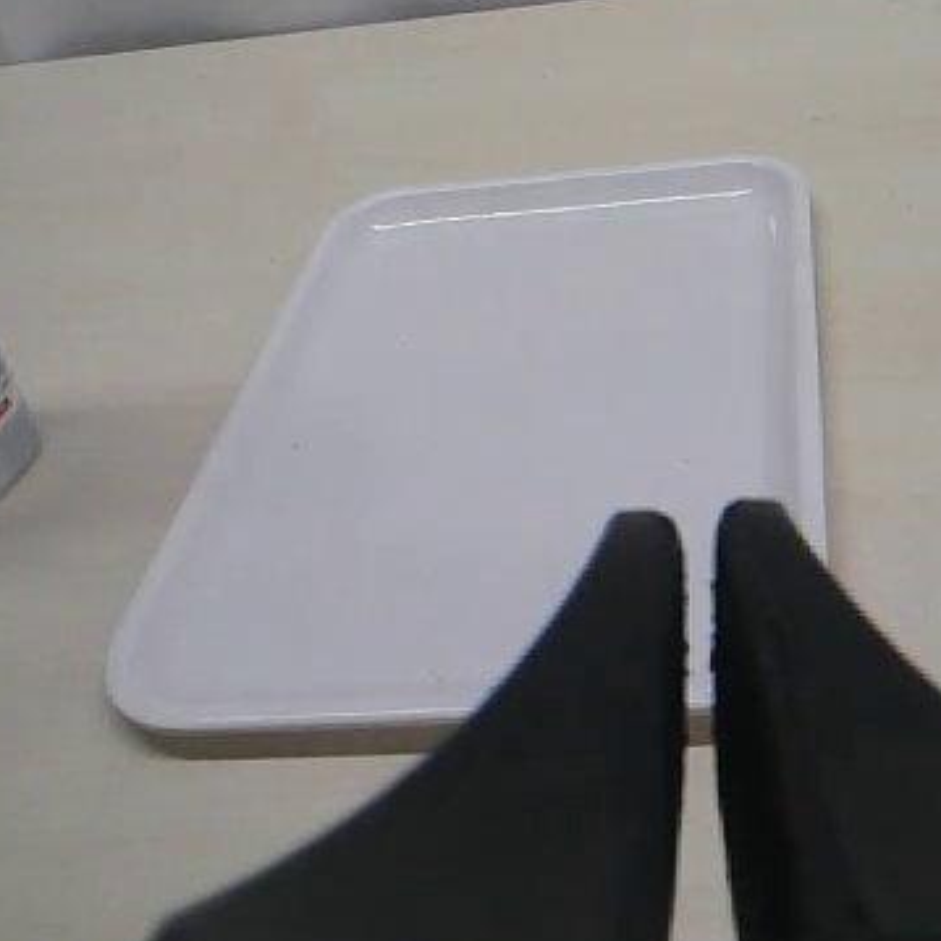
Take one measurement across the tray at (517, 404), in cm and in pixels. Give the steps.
True span ≈ 19.7 cm
Edges: (209, 456), (825, 445)
Span in pixels = sqrt((825 - 209)^2 + (456 - 445)^2) = 616 px
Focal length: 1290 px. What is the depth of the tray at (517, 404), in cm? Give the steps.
Distance from the camera = focal length * true span / span in pixels = 1290 * 19.7 / 616 = 41.3 cm
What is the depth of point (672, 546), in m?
0.107
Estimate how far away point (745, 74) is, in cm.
61.6
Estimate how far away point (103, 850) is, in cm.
31.9
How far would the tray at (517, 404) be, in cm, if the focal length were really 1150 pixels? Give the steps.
Distance from the camera = focal length * true span / span in pixels = 1150 * 19.7 / 616 = 36.8 cm
